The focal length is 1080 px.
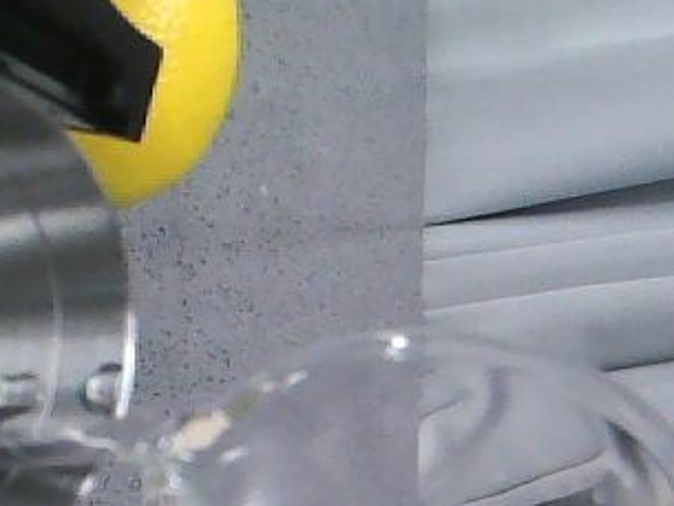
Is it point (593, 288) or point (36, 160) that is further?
point (593, 288)

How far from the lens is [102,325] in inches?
4.83

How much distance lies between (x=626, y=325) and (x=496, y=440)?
49.1cm

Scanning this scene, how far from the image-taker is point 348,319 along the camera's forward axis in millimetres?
550

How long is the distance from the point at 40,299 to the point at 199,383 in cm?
30.4

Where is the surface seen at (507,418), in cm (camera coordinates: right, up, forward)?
(1.8, -1.7, 11.2)

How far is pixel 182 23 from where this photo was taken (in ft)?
0.925

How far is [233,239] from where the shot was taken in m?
0.456

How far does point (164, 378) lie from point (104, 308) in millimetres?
284

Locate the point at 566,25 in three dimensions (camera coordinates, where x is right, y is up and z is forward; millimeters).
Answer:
(144, 142, 679)

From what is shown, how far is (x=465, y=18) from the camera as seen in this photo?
70.9cm

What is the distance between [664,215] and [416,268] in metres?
0.149

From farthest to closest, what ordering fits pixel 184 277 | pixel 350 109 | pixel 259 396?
pixel 350 109
pixel 184 277
pixel 259 396

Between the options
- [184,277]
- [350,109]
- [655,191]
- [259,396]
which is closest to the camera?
[259,396]

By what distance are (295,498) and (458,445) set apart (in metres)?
0.018

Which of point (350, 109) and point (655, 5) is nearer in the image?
point (350, 109)

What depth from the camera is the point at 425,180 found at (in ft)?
2.209

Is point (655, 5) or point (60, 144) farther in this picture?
point (655, 5)

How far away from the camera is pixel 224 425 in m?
0.104

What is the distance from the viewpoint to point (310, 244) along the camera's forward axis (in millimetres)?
522

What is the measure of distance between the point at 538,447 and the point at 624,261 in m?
0.505

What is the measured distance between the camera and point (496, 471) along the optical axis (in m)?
0.116

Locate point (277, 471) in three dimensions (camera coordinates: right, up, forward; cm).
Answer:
(-0.6, -2.2, 10.9)
